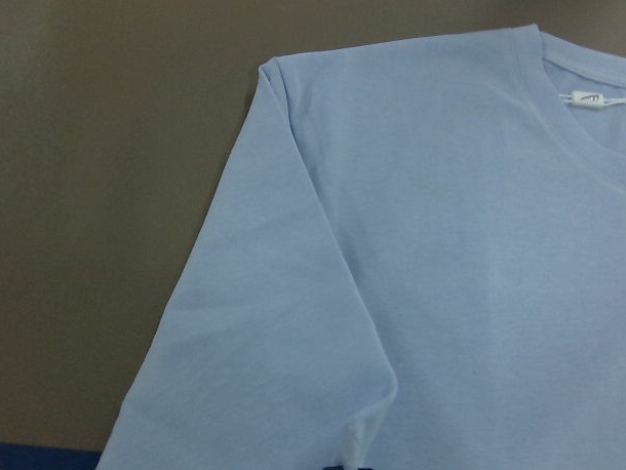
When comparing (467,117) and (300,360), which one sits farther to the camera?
(467,117)

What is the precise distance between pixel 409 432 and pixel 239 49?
8.49 inches

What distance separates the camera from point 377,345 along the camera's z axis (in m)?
0.204

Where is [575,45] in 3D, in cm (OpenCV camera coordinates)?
(15.7, -11.3, 28.5)

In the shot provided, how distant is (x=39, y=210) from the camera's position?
0.737 ft

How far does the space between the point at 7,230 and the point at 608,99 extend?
32.3 centimetres

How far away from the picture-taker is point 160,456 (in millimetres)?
185

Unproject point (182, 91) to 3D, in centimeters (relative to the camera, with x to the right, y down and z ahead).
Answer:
(-7.0, -7.6, 25.6)

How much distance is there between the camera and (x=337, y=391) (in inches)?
7.65

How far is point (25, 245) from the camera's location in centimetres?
21.8

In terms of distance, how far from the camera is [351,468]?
0.173m

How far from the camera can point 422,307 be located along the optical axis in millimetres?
219

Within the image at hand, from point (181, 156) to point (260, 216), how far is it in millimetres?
53

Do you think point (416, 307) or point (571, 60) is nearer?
point (416, 307)

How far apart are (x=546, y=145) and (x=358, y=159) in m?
0.104

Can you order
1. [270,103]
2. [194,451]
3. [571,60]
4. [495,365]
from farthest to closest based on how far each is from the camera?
[571,60] > [270,103] > [495,365] > [194,451]

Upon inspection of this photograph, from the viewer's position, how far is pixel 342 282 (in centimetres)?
21.6

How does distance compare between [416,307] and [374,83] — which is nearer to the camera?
[416,307]

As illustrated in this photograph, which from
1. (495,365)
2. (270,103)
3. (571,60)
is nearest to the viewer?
(495,365)

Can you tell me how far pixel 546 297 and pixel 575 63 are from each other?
0.148 metres

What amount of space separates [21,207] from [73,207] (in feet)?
0.078

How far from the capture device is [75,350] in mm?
203

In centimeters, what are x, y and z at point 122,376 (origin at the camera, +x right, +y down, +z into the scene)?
(-8.0, 5.9, 20.0)
